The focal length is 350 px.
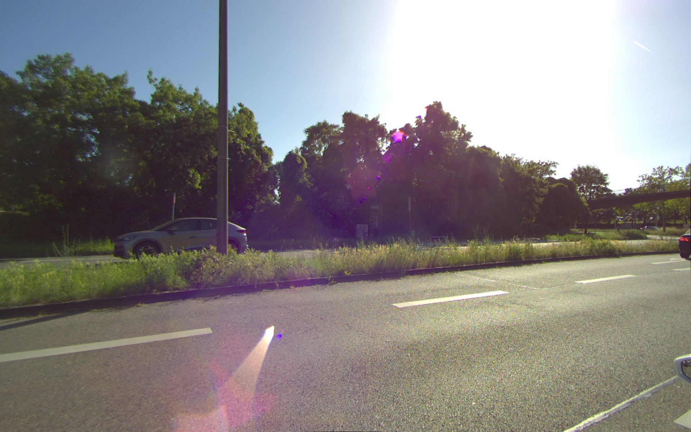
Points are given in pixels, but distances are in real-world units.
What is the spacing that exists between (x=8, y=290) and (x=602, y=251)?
66.1ft

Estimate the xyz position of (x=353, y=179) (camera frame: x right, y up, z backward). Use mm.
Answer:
(483, 3473, -32475)

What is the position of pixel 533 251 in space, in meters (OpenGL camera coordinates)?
(7.23, -1.23, -13.82)

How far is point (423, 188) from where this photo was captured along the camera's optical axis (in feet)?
130

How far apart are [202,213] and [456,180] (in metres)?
24.8

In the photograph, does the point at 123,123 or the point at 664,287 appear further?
the point at 123,123

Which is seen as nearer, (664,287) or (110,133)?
(664,287)

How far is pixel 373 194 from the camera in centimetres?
3307

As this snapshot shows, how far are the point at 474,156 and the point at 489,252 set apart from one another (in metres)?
28.6

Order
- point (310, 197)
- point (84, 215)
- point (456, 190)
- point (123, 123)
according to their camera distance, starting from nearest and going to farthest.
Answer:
1. point (123, 123)
2. point (84, 215)
3. point (310, 197)
4. point (456, 190)

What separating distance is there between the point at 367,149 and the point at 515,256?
21.7 m

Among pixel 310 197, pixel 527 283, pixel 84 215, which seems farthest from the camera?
pixel 310 197

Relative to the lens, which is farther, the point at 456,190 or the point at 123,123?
the point at 456,190

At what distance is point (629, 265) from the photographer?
1246 centimetres

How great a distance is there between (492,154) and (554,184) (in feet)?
54.0

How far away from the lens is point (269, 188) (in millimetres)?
29634

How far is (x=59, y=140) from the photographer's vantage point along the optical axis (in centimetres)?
1877

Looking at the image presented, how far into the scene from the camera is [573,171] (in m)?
61.1

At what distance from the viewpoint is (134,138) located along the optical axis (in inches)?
865

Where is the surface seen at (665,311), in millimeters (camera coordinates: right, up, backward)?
(5480, -1543, -6120)

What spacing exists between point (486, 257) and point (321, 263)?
623 centimetres

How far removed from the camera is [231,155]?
2887cm

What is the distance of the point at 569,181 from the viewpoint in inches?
1976
